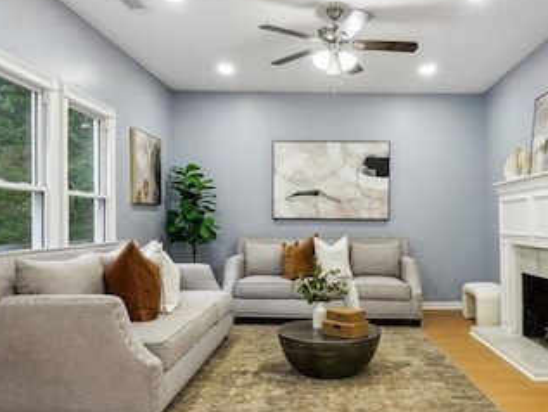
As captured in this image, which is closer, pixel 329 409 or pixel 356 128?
pixel 329 409

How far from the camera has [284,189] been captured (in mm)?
6216

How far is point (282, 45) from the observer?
4.62 m

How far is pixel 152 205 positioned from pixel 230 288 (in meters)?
1.35

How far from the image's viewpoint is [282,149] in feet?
20.5

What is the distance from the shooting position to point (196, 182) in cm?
599

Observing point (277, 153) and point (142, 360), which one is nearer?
point (142, 360)

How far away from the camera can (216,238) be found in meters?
6.19

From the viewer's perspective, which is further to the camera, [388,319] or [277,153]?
[277,153]

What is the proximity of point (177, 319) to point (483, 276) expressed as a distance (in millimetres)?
4163

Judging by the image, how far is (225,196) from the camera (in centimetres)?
631

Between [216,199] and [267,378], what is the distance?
327cm

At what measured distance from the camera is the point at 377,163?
6129mm

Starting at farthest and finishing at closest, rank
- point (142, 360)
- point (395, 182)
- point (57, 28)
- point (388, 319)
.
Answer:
1. point (395, 182)
2. point (388, 319)
3. point (57, 28)
4. point (142, 360)

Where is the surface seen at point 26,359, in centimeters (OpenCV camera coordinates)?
(-124, 78, 255)

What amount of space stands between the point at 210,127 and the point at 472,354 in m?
4.11

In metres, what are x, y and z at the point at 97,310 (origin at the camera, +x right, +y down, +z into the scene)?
(-0.87, 0.53, 2.51)

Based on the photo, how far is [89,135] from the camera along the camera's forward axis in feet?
15.1

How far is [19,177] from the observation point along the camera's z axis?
3.59 metres

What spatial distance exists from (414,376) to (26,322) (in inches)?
96.0

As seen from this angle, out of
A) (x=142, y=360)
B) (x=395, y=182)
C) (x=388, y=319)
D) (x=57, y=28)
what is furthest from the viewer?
(x=395, y=182)

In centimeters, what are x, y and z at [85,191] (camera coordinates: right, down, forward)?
(-164, -12, 449)

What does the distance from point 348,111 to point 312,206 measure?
1287mm
